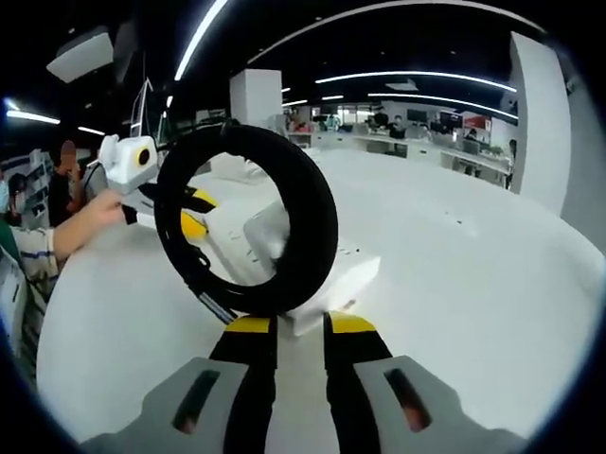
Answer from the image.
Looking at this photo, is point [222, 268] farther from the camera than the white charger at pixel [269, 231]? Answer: yes
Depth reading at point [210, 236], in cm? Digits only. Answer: 21.7
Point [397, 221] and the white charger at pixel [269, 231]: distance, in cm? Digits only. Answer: 20.9
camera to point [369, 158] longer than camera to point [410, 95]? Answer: no
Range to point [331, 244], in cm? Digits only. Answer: 8.0
